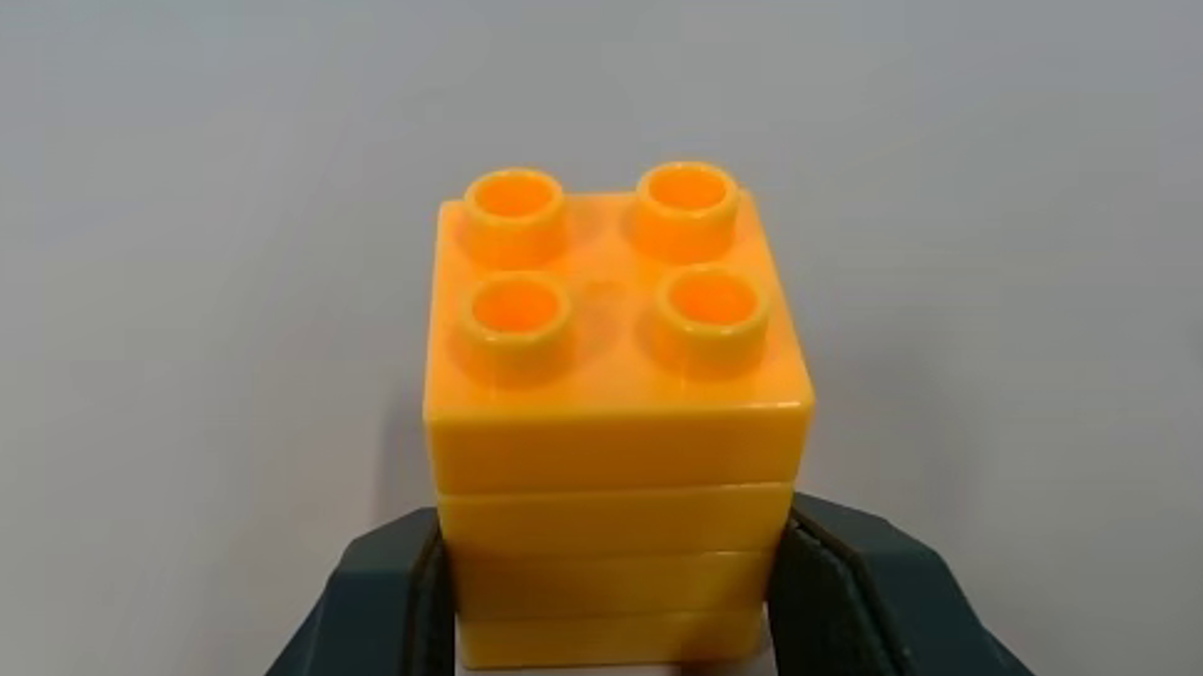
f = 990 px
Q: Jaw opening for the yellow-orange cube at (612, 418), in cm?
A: ~3.1 centimeters.
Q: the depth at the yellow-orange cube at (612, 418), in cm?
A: ~7.8 centimeters.
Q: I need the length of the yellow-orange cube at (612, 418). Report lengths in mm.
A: ~47 millimeters.
